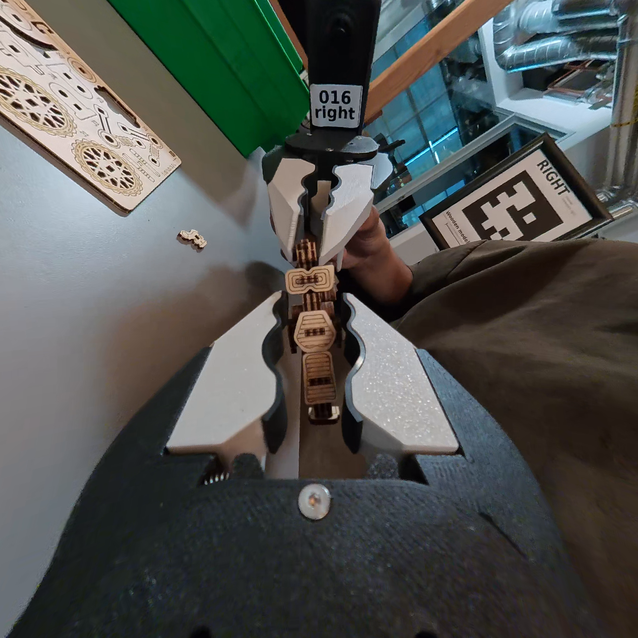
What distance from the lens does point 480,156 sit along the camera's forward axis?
147.73 inches

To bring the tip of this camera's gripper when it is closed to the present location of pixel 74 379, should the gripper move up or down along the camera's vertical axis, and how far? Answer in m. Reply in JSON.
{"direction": "down", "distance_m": 0.037}

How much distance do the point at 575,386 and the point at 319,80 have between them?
27.4cm

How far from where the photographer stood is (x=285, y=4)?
3.655ft

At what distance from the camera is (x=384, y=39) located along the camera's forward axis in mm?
4153

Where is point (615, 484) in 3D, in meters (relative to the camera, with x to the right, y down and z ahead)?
(0.158, 0.088, 0.142)

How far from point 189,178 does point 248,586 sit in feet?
0.831

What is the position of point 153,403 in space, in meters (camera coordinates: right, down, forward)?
(-0.045, 0.023, 0.073)

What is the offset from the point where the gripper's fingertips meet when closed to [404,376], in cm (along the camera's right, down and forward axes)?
(2.6, 3.2, -7.0)

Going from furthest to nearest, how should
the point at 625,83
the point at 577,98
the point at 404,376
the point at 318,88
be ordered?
the point at 577,98
the point at 625,83
the point at 318,88
the point at 404,376

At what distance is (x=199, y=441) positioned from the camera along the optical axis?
64 millimetres

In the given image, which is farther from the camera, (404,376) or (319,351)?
(319,351)

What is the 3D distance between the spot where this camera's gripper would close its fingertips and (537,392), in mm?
165

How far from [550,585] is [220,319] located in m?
0.175

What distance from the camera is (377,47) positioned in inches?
161.58

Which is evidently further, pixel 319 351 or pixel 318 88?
pixel 318 88

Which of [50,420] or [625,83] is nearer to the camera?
[50,420]

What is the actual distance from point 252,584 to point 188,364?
6.2 cm

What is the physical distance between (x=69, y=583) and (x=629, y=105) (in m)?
3.283

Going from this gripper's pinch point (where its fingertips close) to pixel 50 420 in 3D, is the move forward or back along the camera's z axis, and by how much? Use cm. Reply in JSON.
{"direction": "back", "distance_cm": 6.1}

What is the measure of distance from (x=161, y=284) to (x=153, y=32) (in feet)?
0.866

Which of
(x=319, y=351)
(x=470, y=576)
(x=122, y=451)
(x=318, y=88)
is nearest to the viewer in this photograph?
(x=470, y=576)

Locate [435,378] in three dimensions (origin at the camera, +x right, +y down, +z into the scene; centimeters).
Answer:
(3.6, 1.8, 8.2)

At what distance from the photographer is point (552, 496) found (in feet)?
0.499

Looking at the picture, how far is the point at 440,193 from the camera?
4.179 metres

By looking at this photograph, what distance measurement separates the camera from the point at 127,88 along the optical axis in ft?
0.655

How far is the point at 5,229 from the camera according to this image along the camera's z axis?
0.104 metres
